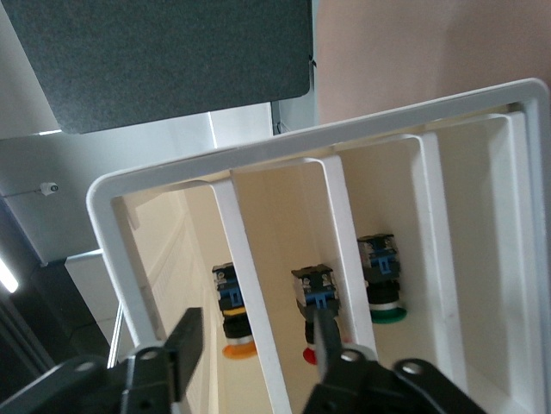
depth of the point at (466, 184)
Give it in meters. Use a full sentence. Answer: From the lens, the point at (466, 184) is about 0.275 m away.
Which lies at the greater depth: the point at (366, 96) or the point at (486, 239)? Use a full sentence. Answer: Measured from the camera, the farther of the point at (366, 96) and the point at (486, 239) is the point at (366, 96).
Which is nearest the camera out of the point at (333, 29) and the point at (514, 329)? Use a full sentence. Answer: Of the point at (333, 29) and the point at (514, 329), the lower depth value goes to the point at (514, 329).
